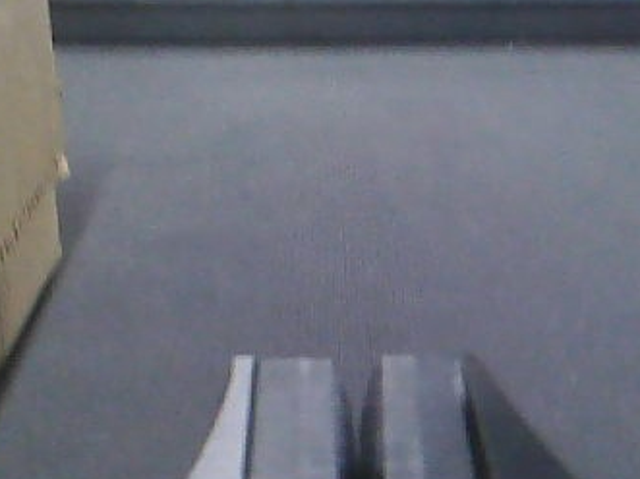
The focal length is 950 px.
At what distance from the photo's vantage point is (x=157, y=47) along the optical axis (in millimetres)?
940

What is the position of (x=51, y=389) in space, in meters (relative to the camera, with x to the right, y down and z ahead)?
(-0.120, 0.067, 0.440)

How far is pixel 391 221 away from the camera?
0.59m

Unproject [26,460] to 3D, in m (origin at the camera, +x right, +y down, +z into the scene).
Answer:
(-0.117, 0.088, 0.395)

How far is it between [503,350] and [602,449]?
0.256 ft

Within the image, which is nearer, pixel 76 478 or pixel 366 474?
pixel 366 474

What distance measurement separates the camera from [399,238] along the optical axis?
56.8cm

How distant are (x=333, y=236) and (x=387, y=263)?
45mm

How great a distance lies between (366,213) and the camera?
23.64 inches

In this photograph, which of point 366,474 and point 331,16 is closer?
point 366,474

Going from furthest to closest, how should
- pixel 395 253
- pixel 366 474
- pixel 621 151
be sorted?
pixel 621 151, pixel 395 253, pixel 366 474

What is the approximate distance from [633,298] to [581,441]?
128 mm

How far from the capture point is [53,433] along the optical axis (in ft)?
1.35

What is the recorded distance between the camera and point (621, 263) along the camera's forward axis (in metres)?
0.54

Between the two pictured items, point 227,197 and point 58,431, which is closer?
point 58,431

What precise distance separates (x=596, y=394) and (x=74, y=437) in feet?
0.74

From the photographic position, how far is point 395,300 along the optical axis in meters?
0.51

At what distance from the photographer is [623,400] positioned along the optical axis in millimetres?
422

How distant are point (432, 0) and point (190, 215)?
1.485 ft

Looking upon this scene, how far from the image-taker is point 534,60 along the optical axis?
2.928ft

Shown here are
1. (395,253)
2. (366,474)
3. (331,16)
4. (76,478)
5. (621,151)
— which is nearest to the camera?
(366,474)

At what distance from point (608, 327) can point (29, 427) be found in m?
0.27

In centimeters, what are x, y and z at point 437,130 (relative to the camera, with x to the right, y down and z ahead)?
(9.1, -8.5, 73.1)
